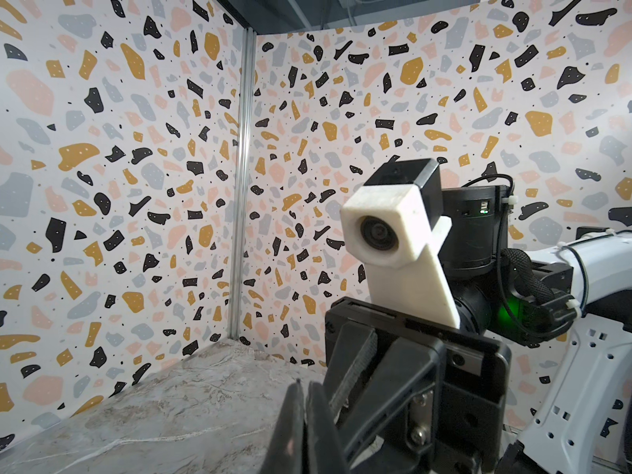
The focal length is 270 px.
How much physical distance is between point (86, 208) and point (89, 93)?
0.211 meters

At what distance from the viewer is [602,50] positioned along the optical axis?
57.7 centimetres

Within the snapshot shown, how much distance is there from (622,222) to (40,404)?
1194mm

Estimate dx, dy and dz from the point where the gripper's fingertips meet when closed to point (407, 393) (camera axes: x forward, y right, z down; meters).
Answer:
(0.026, 0.044, 0.011)

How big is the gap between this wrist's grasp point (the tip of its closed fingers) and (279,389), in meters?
0.642

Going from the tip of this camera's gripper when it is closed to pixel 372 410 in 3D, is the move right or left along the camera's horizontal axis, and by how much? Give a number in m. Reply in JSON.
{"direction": "right", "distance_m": 0.027}

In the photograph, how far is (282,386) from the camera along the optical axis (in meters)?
0.660

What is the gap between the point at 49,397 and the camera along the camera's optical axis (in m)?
0.485

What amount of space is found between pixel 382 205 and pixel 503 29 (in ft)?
2.649

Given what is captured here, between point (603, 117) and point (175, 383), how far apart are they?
1.095 meters

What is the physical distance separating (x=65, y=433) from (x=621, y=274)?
2.809 ft

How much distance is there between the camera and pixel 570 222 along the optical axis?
1.931 feet

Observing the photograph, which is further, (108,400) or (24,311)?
(108,400)

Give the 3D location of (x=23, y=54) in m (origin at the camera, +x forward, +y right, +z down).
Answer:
(0.433, -0.480, -0.280)

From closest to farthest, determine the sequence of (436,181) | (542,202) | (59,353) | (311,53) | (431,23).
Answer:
(436,181) < (59,353) < (542,202) < (431,23) < (311,53)

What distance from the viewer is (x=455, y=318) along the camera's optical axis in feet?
0.467

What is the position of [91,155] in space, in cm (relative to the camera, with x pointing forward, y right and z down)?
(52.5, -45.2, -15.2)

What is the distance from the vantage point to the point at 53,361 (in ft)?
1.598

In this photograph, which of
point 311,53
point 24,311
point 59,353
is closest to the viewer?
point 24,311

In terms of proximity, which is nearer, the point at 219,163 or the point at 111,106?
the point at 111,106

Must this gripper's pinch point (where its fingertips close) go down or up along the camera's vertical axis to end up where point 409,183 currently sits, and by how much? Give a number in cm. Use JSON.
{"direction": "up", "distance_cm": 7.7}

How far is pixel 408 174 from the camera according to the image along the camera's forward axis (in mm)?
124

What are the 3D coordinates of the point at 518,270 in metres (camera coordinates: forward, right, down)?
(0.217, 0.162, 0.026)

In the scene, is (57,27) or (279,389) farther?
(279,389)

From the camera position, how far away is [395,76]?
0.747 m

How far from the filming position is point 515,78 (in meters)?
0.639

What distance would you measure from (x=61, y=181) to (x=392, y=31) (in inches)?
33.38
